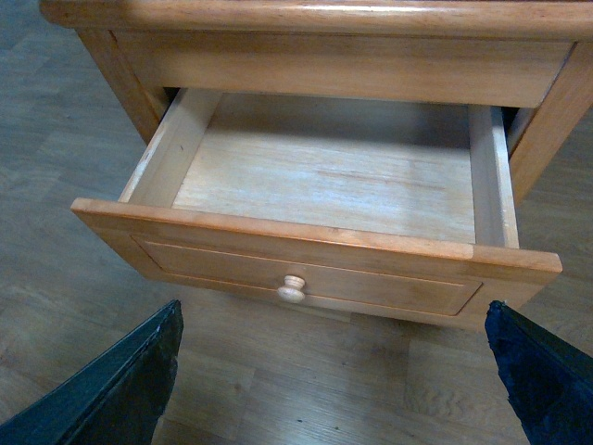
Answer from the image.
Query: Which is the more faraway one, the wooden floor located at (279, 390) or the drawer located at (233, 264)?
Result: The wooden floor
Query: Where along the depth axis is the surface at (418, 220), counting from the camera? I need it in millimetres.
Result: 391 millimetres
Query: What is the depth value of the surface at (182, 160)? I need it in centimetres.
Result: 43.5 centimetres
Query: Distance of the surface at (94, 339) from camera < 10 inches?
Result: No
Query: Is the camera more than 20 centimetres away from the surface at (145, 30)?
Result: Yes
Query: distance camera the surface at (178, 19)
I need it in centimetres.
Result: 29.0 centimetres
